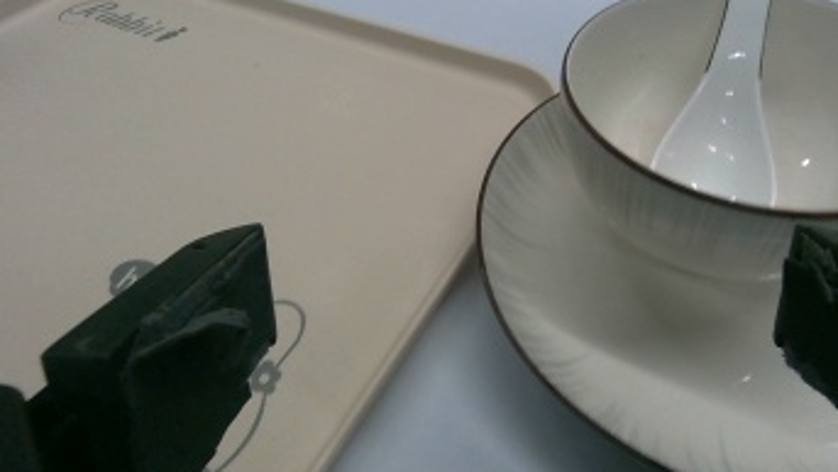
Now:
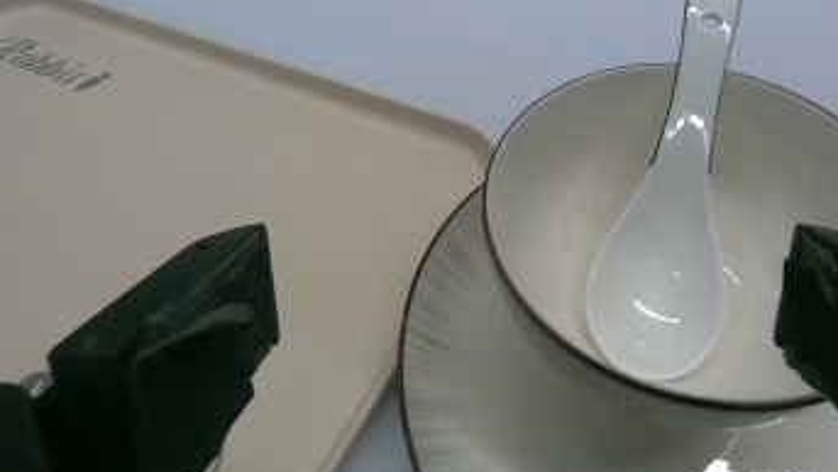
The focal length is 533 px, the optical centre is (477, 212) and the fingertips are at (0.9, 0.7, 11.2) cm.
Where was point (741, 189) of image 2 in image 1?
[791, 106]
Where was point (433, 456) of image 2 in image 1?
[514, 312]
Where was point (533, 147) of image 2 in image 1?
[594, 64]
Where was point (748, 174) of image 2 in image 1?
[797, 89]
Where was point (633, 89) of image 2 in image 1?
[687, 8]
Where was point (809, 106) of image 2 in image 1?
out of view
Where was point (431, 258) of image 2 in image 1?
[497, 167]
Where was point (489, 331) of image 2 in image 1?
[551, 224]
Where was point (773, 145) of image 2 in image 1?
[820, 59]
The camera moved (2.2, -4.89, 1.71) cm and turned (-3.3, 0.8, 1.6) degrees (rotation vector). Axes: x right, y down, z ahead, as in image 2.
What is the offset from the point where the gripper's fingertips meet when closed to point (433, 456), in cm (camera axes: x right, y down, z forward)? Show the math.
Same point in image 1: (514, 312)
Lens distortion: small
Without the rotation = (514, 312) rotated by (3.3, -0.8, -1.6) degrees = (509, 280)
Disparity in y = 280 − 456 = -176 px
Pixels from centre = 280 − 212 = 68 px
Depth = (focal length × move down − pixels from centre × move ahead) / disparity = (533 × (-4.89) − 68 × 1.71) / (-176) = (-2606.37 − 116.28) / (-176) = -2722.65 / (-176) = 15.5 cm
Right of the camera = (x − centre x) × depth / focal length = (433 − 477) × 15.5 / 533 = -1.3 cm
Down from the camera = (y − centre y) × depth / focal length = (456 − 212) × 15.5 / 533 = 7.1 cm
Offset = (right, down, depth) − fingertips = (-1.3, 7.1, 15.5) − (0.9, 0.7, 11.2) = (-2.2, 6.4, 4.3) cm
Between the fingers? no
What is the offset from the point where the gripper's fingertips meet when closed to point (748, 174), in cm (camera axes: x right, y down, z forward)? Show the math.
Same point in image 1: (797, 89)
Lens distortion: small
Without the rotation = (797, 89) rotated by (3.3, -0.8, -1.6) degrees = (788, 48)
Disparity in y = 48 − 174 = -126 px
Pixels from centre = 48 − 212 = -164 px
Depth = (focal length × move down − pixels from centre × move ahead) / disparity = (533 × (-4.89) − (-164) × 1.71) / (-126) = (-2606.37 − (-280.44)) / (-126) = -2325.93 / (-126) = 18.5 cm
Right of the camera = (x − centre x) × depth / focal length = (748 − 477) × 18.5 / 533 = 9.4 cm
Down from the camera = (y − centre y) × depth / focal length = (174 − 212) × 18.5 / 533 = -1.3 cm
Offset = (right, down, depth) − fingertips = (9.4, -1.3, 18.5) − (0.9, 0.7, 11.2) = (8.5, -2.0, 7.3) cm
Between the fingers? no
